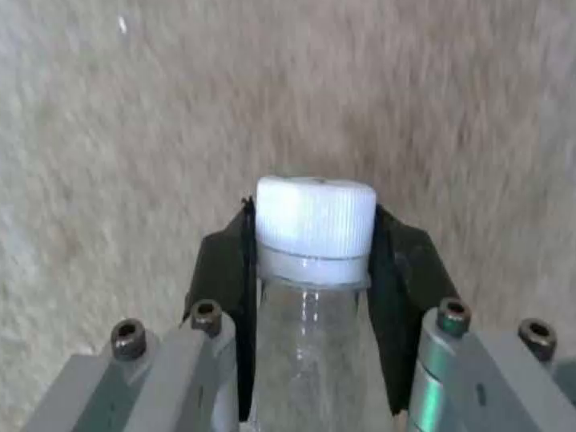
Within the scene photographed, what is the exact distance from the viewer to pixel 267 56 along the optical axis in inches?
5.19

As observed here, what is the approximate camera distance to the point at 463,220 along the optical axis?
0.419 ft

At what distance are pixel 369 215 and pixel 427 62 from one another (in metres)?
0.041

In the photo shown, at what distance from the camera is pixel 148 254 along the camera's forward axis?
5.76 inches

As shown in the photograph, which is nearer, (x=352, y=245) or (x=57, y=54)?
(x=352, y=245)

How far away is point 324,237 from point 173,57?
0.239ft

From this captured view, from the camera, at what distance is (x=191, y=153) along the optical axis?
0.139 metres

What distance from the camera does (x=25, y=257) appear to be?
155 millimetres

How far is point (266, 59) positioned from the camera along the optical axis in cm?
13.2

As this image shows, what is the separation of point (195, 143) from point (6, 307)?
10.1 centimetres

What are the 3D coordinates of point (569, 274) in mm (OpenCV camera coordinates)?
(87, 14, 125)

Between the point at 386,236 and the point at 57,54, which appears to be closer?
the point at 386,236

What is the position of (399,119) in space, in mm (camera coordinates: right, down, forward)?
(35, -23, 128)

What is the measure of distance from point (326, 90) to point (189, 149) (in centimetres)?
5.0

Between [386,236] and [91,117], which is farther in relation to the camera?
[91,117]

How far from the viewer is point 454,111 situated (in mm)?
125

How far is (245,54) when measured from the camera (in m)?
0.133
